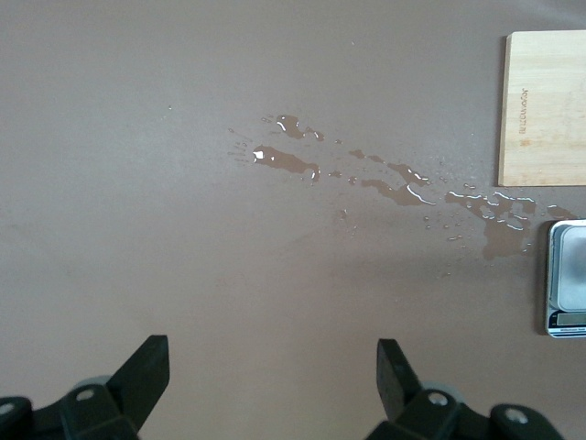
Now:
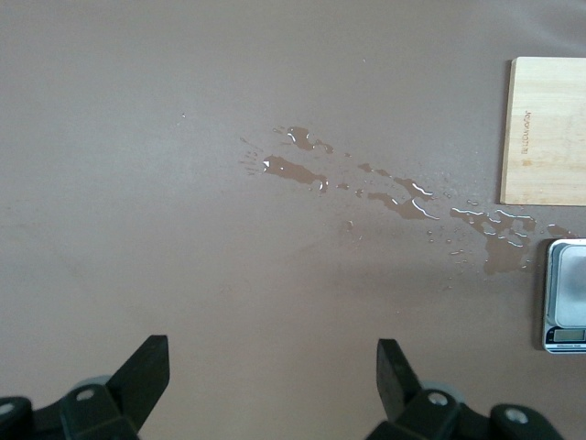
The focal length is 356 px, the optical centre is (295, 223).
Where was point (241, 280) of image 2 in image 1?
[235, 274]
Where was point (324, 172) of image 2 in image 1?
[316, 161]
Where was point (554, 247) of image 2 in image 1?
[555, 229]
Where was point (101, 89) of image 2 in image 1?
[84, 84]
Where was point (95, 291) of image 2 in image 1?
[90, 290]
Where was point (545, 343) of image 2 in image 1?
[548, 327]
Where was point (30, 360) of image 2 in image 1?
[29, 360]
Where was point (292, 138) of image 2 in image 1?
[281, 127]
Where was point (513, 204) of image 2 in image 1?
[511, 186]
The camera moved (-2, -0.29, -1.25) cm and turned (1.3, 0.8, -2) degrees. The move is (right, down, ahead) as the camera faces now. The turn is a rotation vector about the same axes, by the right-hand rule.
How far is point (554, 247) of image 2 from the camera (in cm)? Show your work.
Match in image 1: (555, 229)
Lens distortion: small
Without the rotation = (555, 229) rotated by (-1.3, -0.8, 2) degrees = (547, 246)
Parallax in x = 547 - 554 = -7 px, too small to triangulate
Depth ~ 59.7 cm
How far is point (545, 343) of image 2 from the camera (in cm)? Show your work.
Match in image 1: (548, 327)
Lens distortion: small
Without the rotation = (548, 327) rotated by (-1.3, -0.8, 2) degrees = (538, 343)
Parallax in x = 538 - 545 = -7 px, too small to triangulate
Depth ~ 61.8 cm
